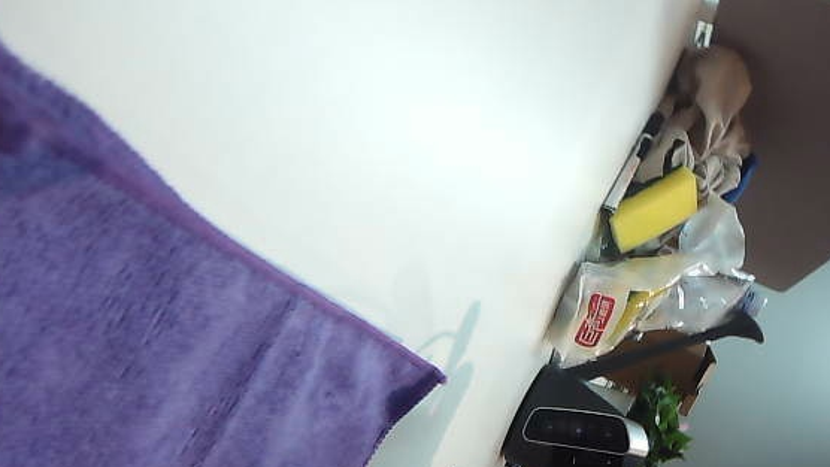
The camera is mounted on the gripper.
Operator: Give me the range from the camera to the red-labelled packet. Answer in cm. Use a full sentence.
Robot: The red-labelled packet appears at a camera distance of 77.9 centimeters.
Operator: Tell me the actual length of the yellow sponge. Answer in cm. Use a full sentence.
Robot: The estimate for the length of the yellow sponge is 10.9 centimeters.
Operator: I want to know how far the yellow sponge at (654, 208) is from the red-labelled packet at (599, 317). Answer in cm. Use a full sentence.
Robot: The straight-line distance between the yellow sponge and the red-labelled packet is 14.3 centimeters.
